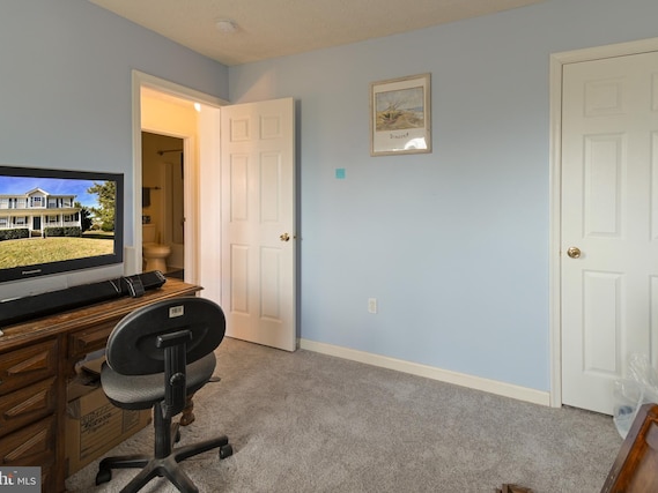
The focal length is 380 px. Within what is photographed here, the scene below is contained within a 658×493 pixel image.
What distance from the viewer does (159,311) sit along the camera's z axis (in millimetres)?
1389

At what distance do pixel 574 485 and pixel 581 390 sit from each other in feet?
2.58

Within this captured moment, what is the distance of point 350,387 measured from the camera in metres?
2.61

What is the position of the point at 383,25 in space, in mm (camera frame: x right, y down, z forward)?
(371, -1504, 2617)

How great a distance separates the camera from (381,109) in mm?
2813

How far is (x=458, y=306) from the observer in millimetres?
2671

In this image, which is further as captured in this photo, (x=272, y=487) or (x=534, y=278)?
(x=534, y=278)

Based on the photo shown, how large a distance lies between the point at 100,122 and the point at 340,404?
229 centimetres

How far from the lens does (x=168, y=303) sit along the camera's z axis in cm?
141

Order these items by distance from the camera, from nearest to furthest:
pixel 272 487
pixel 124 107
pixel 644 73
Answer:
pixel 272 487
pixel 644 73
pixel 124 107

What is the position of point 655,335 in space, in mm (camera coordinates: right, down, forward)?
(1813, 495, 2128)

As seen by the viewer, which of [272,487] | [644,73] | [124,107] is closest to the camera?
[272,487]

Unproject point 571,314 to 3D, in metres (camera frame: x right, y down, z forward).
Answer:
(1.48, 0.42, 2.34)

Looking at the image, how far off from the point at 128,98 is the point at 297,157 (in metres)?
1.27

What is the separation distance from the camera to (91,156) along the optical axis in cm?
235

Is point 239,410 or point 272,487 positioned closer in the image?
point 272,487

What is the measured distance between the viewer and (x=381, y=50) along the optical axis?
2.81 meters

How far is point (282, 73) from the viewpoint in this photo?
127 inches

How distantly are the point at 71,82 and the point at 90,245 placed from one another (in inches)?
37.3

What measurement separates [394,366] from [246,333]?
1.36 metres

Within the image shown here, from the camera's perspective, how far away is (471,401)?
2.44 metres

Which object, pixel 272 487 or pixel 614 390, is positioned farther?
pixel 614 390

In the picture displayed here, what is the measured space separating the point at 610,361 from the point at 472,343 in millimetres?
770
